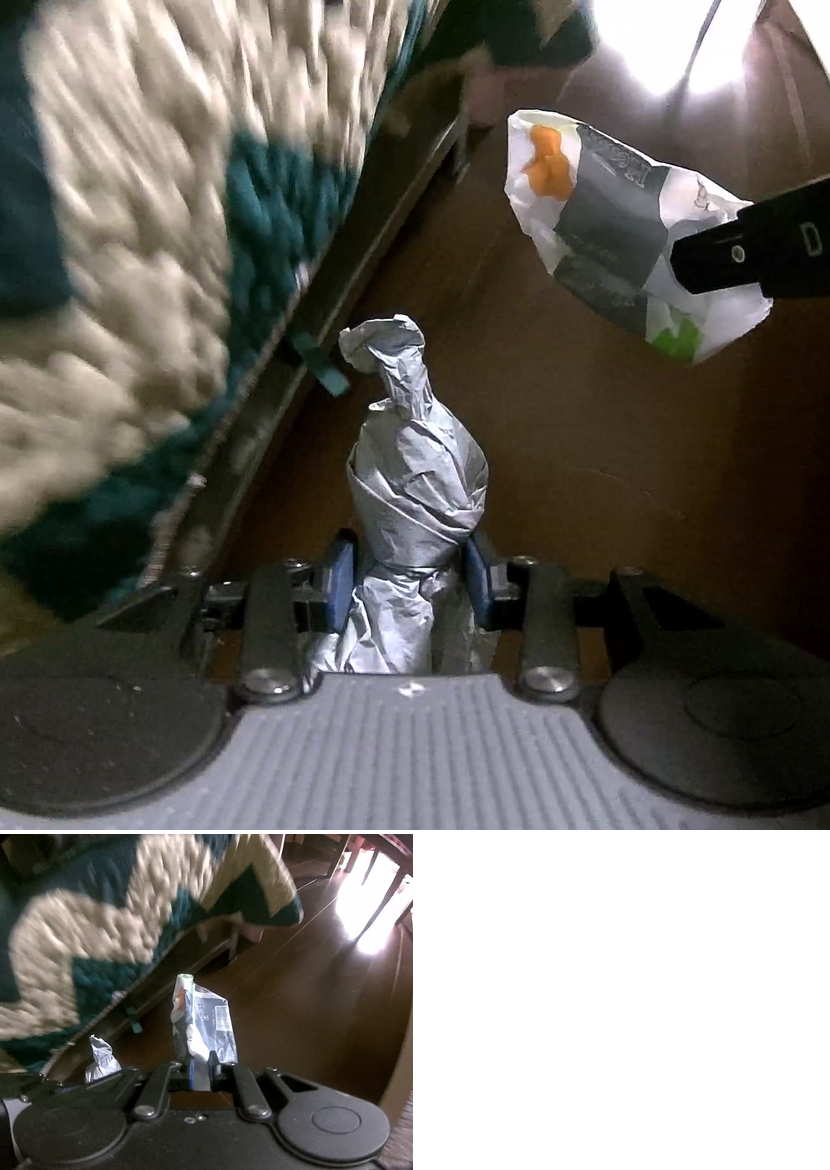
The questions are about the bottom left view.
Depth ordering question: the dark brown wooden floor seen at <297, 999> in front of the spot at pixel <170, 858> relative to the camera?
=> nope
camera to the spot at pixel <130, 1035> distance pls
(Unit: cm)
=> roughly 43.6 cm
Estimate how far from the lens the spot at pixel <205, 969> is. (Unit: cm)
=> roughly 49.2 cm
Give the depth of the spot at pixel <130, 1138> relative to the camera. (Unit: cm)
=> roughly 4.3 cm
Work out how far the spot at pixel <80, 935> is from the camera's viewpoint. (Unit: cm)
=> roughly 15.3 cm
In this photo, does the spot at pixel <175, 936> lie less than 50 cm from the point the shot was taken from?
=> yep
